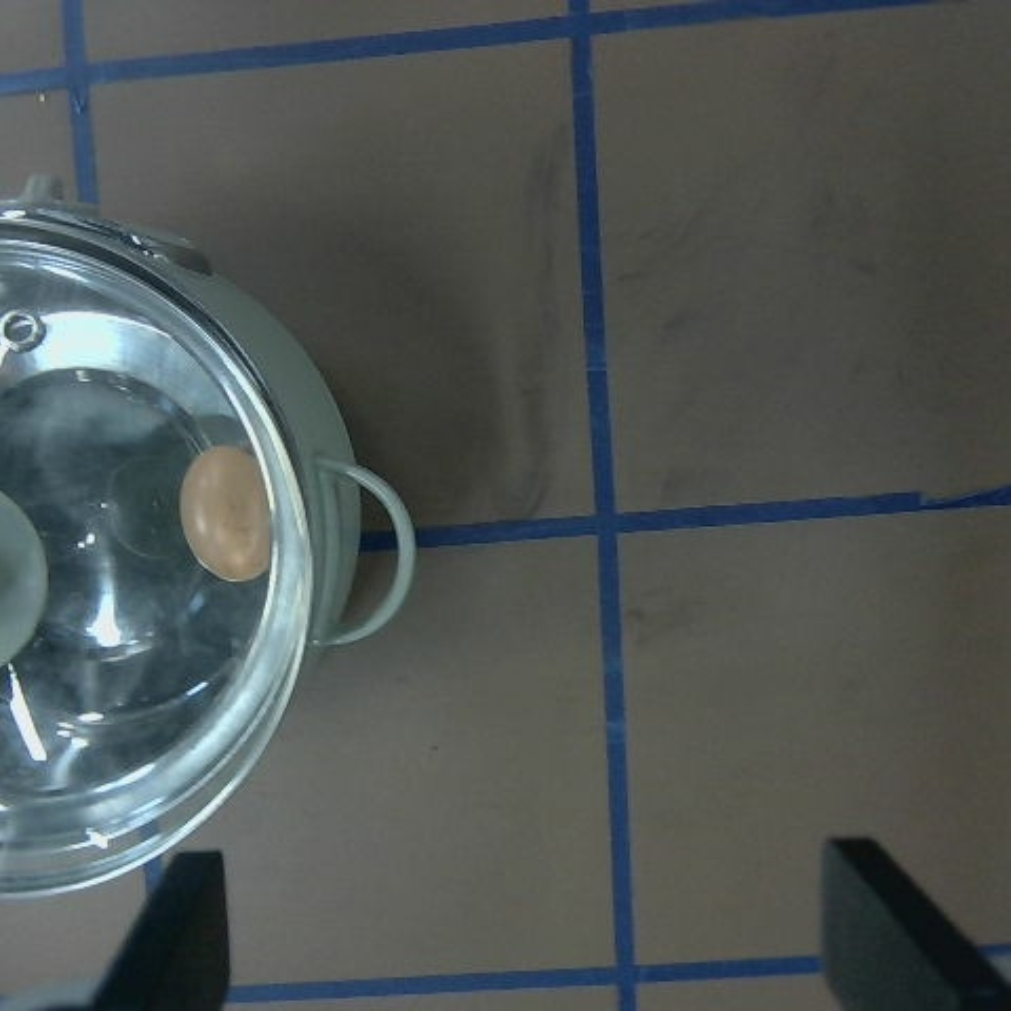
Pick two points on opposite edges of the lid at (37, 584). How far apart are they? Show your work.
True size: about 24.8 cm
Edge pixels: (37, 215), (37, 889)
Size in pixels = 889 - 215 = 674 px
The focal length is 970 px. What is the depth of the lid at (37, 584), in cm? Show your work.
Distance = focal length * true size / size in pixels = 970 * 24.8 / 674 = 35.7 cm
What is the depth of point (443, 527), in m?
0.485
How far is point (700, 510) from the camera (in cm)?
47.9
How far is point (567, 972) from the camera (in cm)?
50.7
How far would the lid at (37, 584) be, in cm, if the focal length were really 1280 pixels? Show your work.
Distance = focal length * true size / size in pixels = 1280 * 24.8 / 674 = 47.1 cm
